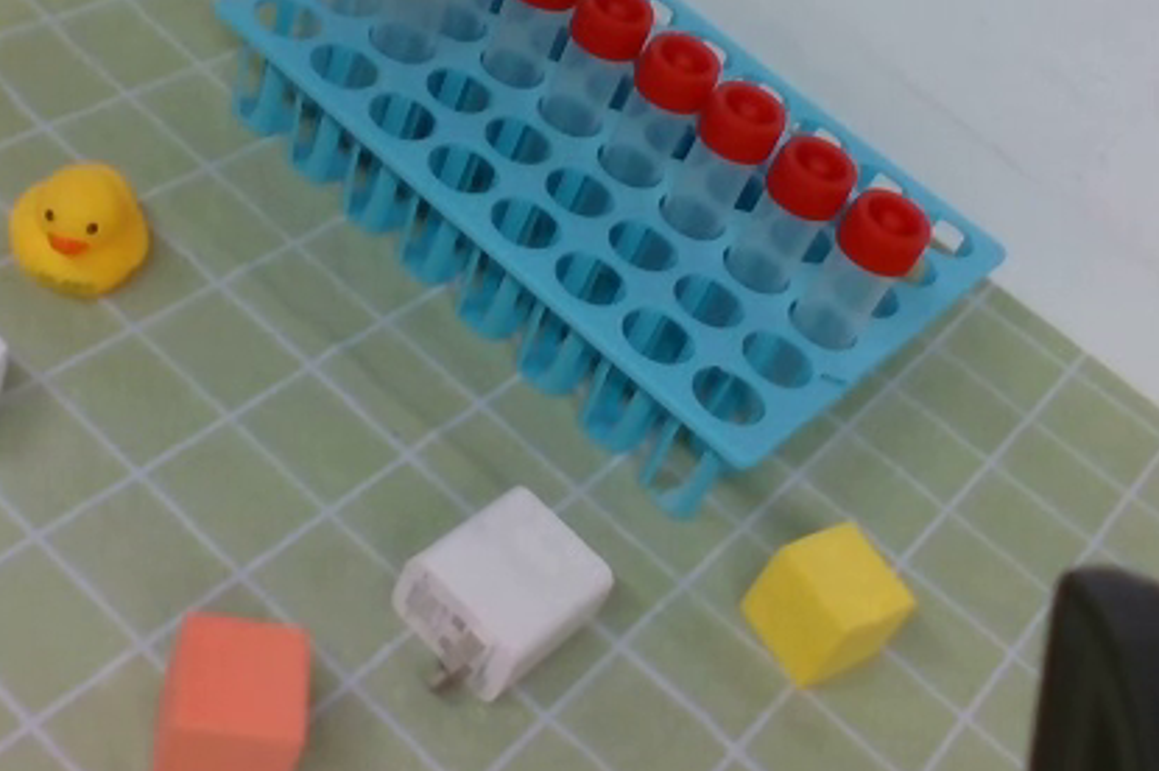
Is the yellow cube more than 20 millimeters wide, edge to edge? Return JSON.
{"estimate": true}
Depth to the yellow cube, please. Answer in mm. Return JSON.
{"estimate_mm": 543}
